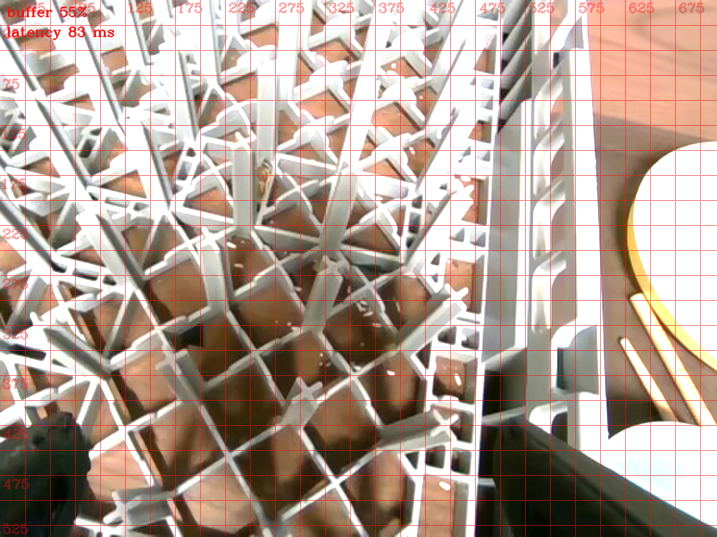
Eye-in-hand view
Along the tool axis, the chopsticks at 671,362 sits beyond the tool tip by 0.16 meters.
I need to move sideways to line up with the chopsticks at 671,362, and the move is 0.23 meters to the right.
